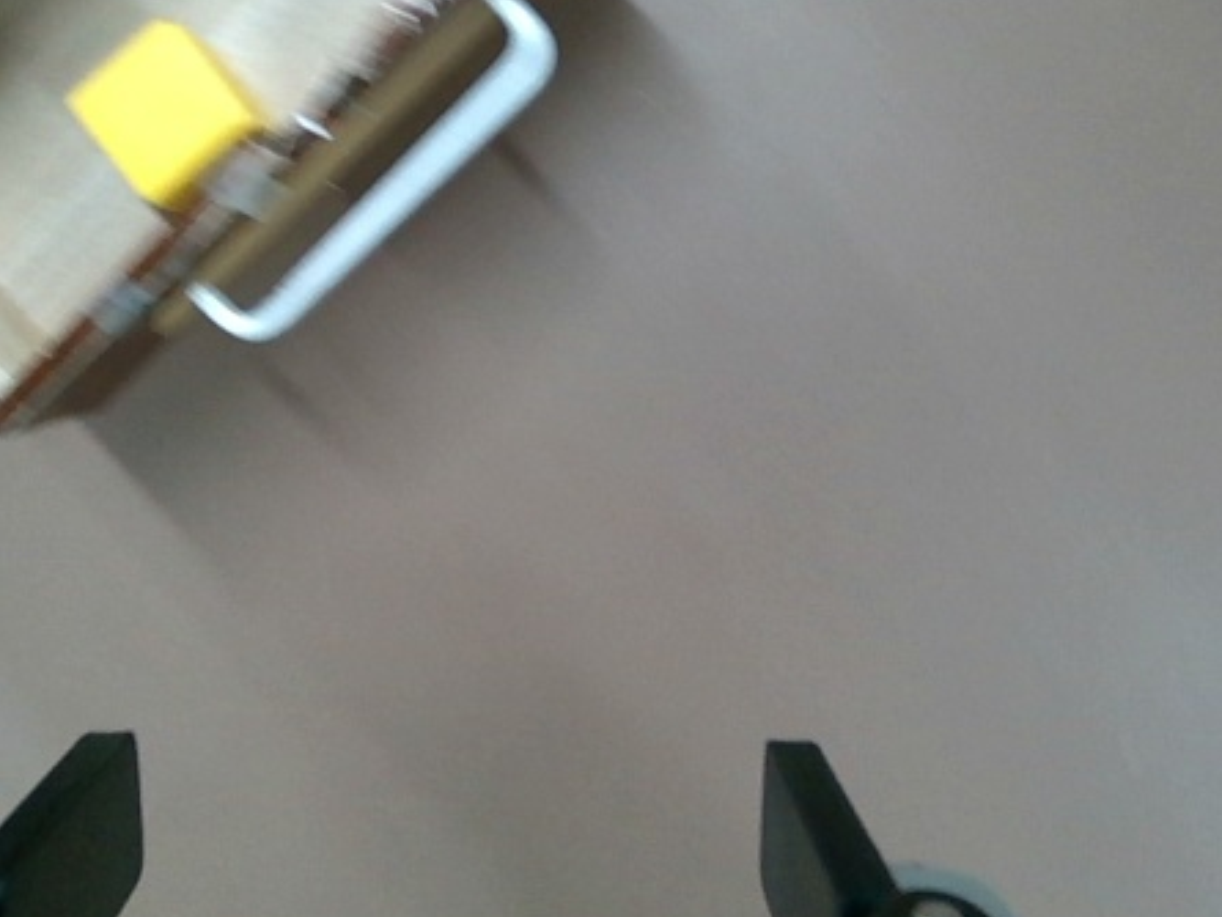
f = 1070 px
Prompt: To end up at the block at pixel (163, 113), should the handle be nudged left or right?
Response: Left.

Prompt: Does the block at pixel (163, 113) have a width larger than 130 mm? (Y/N)
Response: N.

